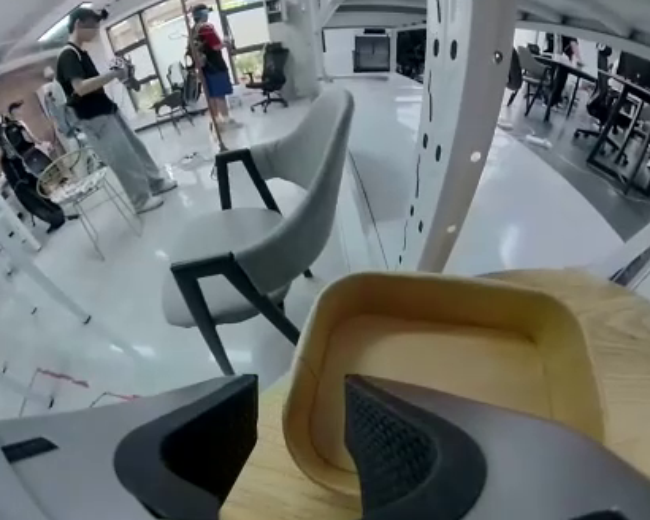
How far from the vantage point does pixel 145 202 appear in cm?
170.6

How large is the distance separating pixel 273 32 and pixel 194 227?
13.950 ft

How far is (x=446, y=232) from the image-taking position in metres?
0.167

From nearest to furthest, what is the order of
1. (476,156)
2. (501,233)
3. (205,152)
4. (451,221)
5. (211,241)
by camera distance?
1. (476,156)
2. (451,221)
3. (501,233)
4. (211,241)
5. (205,152)

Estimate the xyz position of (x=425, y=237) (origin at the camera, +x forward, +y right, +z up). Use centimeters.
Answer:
(17.5, 7.7, 1.7)

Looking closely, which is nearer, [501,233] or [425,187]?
[425,187]

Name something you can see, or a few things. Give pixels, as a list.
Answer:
- pale wooden rounded-rectangle container (468,367)

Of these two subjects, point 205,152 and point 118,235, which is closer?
point 118,235

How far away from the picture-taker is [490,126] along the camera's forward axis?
109 mm

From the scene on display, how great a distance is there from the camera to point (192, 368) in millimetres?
906

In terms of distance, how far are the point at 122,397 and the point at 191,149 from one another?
2.722 m

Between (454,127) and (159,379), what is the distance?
4.131 ft

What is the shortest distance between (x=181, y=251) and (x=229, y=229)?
0.167 m

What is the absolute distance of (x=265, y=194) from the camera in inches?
30.92

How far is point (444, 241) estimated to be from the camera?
173 mm

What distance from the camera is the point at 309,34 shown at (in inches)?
119.25

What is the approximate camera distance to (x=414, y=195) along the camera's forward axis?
0.187 metres

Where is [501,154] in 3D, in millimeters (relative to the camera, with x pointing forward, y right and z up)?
(571, 514, 298)
